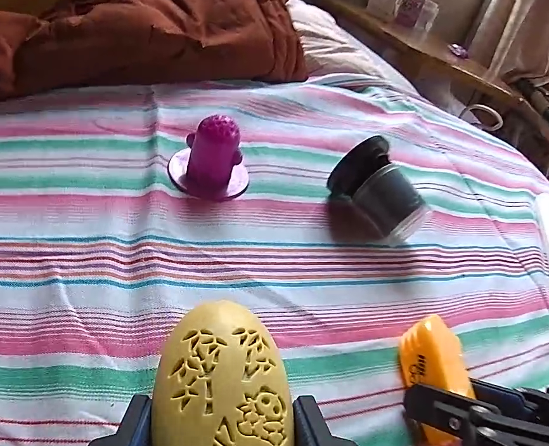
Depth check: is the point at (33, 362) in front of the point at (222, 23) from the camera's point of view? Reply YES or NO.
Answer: YES
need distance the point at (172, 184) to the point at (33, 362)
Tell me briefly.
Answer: It comes to 5.7in.
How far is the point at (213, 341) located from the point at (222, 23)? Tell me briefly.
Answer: Straight line: 14.6in.
